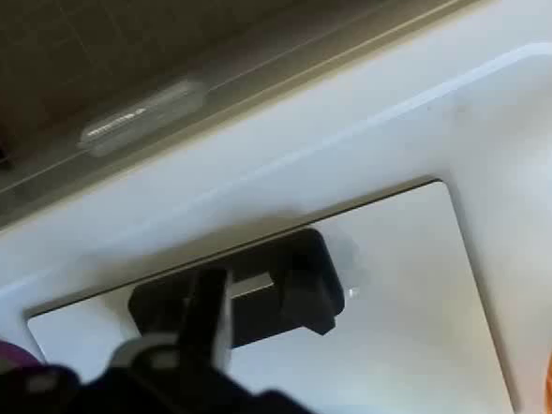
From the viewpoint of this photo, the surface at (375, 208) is 44.4 cm away.
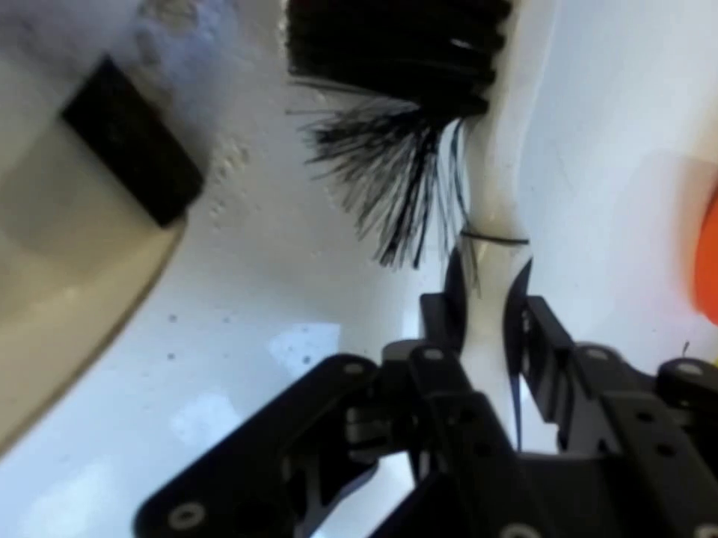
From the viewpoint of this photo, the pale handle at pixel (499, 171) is 14.6 cm away.
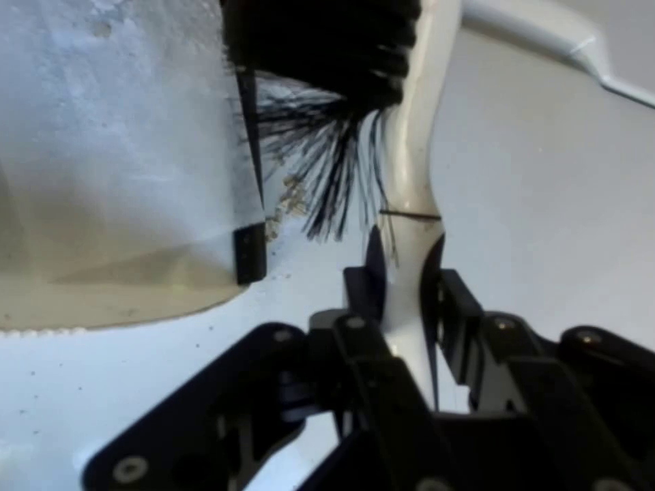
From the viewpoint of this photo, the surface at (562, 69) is 31.1 cm away.
